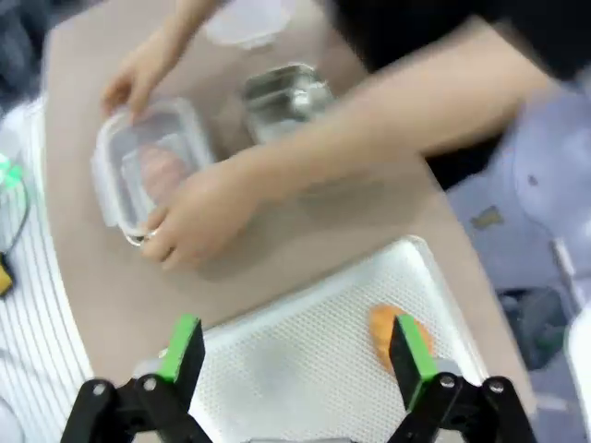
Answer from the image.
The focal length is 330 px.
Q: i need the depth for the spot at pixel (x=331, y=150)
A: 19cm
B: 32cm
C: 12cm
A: B
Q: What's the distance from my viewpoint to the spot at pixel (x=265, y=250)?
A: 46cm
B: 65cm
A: A
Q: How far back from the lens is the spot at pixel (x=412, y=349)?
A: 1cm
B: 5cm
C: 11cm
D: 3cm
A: C
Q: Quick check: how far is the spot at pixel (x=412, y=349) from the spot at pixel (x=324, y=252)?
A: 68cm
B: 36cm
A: B
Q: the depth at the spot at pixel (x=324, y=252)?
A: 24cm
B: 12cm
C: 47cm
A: C
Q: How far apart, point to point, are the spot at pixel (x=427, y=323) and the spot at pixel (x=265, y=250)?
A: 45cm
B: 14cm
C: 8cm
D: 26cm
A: D
